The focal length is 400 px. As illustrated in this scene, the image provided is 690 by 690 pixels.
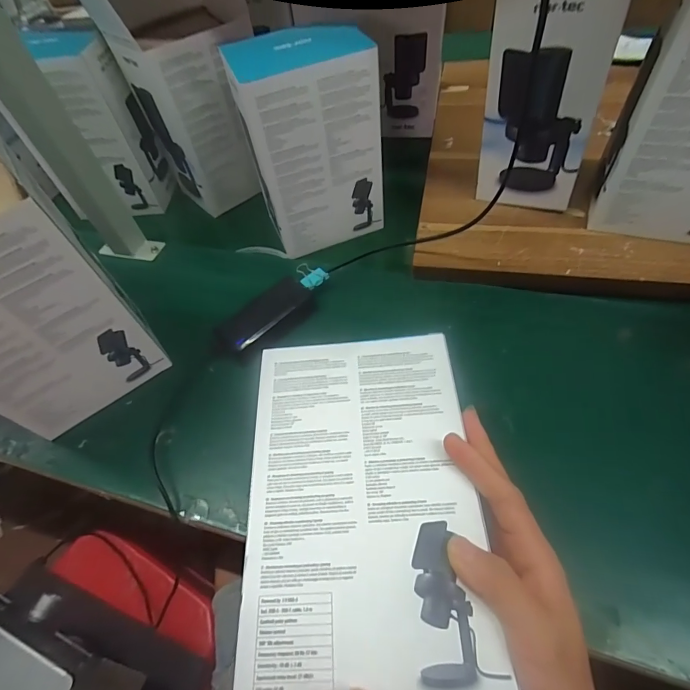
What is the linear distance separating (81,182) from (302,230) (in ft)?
0.91

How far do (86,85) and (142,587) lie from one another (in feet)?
2.32

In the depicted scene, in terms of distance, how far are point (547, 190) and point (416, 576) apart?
0.48 meters

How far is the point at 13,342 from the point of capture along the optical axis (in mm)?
349

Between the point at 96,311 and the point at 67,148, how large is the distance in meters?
0.24

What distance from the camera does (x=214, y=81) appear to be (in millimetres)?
536

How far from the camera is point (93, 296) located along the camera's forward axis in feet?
1.21

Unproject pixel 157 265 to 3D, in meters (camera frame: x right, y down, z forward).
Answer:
(-0.279, -0.118, 0.595)

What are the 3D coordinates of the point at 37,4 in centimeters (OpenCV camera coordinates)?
(-131.7, -145.8, 171.4)

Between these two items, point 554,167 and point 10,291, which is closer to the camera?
point 10,291

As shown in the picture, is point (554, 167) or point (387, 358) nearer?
point (387, 358)

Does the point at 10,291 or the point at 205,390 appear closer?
the point at 10,291

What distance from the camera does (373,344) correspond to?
32.3 centimetres

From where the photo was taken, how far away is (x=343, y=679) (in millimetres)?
210

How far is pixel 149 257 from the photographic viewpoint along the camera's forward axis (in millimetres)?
598

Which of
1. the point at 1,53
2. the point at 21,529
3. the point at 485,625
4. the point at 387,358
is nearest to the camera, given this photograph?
the point at 485,625

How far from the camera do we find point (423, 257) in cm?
50.8

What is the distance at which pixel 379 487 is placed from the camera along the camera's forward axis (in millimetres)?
261

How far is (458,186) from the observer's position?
62.7 centimetres

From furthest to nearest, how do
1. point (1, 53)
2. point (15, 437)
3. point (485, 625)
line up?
point (15, 437) → point (1, 53) → point (485, 625)

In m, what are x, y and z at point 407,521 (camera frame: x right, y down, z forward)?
(0.039, 0.109, 0.248)

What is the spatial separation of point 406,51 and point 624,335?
21.03 inches

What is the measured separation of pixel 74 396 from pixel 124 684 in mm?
308
